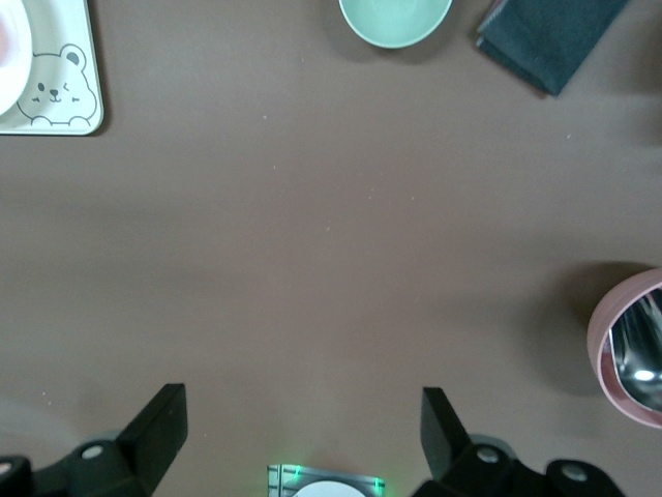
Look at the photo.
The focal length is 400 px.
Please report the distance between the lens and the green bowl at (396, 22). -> 17.9 inches.
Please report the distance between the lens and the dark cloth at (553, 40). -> 17.3 inches.
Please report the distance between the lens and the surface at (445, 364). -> 22.7 inches.
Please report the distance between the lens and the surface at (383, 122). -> 19.5 inches.
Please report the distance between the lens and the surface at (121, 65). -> 20.2 inches.
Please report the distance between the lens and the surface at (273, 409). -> 24.9 inches.
